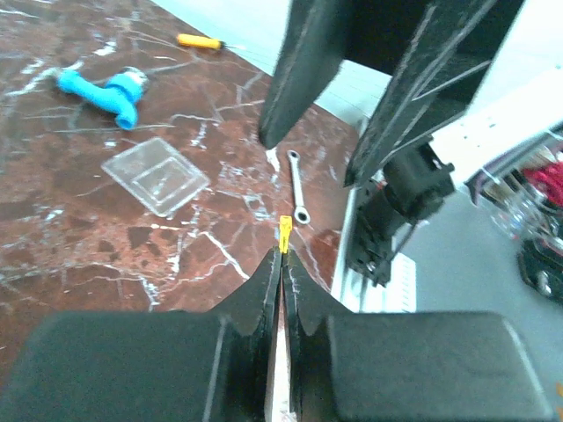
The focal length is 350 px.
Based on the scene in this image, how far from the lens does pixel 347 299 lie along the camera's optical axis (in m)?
0.421

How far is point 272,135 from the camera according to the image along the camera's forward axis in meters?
0.137

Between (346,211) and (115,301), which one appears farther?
(346,211)

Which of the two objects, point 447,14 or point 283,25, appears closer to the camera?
point 447,14

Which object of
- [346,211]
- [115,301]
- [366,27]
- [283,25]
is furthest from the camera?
[283,25]

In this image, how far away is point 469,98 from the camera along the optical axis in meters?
0.151

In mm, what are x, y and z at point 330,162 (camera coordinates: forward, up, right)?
(570, 82, 79)

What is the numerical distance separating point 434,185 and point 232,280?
0.254 meters

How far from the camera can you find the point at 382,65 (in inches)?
6.70

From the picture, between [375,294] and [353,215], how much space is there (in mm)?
124

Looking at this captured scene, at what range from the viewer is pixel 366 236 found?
1.581 ft

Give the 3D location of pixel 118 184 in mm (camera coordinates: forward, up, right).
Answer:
(369, 30, -177)

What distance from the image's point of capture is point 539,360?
514 mm

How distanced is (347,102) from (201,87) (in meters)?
0.294

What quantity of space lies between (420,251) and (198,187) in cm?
35.9

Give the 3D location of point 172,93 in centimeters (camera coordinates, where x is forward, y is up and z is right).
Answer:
(49.5, 17.1, -15.8)

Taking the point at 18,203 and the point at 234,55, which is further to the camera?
the point at 234,55

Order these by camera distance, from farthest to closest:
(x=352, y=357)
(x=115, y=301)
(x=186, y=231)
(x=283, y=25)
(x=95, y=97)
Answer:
(x=283, y=25) > (x=95, y=97) > (x=186, y=231) > (x=115, y=301) > (x=352, y=357)

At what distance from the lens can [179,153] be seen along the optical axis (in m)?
0.403

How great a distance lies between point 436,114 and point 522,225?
70.8 centimetres

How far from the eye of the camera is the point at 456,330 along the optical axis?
3.3 cm

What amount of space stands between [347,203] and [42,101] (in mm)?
413

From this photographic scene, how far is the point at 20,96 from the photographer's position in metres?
0.379
